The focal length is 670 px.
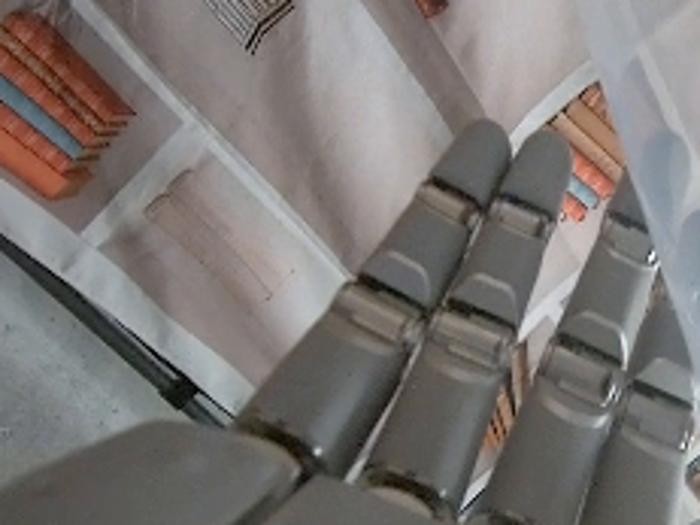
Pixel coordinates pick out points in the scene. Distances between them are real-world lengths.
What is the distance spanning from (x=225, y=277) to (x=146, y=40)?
8.24 inches

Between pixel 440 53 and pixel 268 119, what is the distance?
17.4 centimetres

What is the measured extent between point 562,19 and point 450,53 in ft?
0.366

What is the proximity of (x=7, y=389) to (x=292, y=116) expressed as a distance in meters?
0.357

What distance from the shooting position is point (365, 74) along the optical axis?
0.699 m

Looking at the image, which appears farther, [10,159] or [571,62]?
[10,159]

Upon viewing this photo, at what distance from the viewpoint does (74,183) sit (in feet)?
2.552

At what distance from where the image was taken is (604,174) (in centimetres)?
69.7

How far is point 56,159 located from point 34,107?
4.2 centimetres

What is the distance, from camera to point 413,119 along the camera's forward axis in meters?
0.708

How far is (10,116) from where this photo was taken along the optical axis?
759 millimetres

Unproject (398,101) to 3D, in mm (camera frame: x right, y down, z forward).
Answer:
(53, -142, 703)

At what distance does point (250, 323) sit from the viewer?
2.650 feet

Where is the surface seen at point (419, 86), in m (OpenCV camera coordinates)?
(0.072, -0.156, 0.695)

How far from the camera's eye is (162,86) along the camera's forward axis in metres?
0.732

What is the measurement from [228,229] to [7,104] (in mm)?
191

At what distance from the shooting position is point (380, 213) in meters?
0.747

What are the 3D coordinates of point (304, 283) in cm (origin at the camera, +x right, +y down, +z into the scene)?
(-4.0, 2.3, 78.4)

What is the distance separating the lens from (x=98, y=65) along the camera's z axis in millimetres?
733
